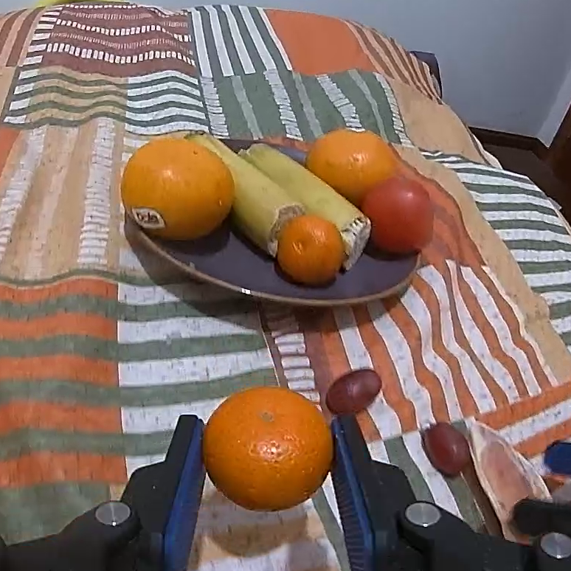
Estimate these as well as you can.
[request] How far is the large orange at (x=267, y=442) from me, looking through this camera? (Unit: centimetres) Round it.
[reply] around 10 centimetres
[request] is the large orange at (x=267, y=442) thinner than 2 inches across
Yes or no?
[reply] yes
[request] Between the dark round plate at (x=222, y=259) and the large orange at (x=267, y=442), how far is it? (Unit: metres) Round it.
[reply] around 0.17 metres
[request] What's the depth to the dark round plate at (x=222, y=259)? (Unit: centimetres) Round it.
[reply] around 26 centimetres
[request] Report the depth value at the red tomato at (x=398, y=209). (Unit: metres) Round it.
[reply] around 0.27 metres
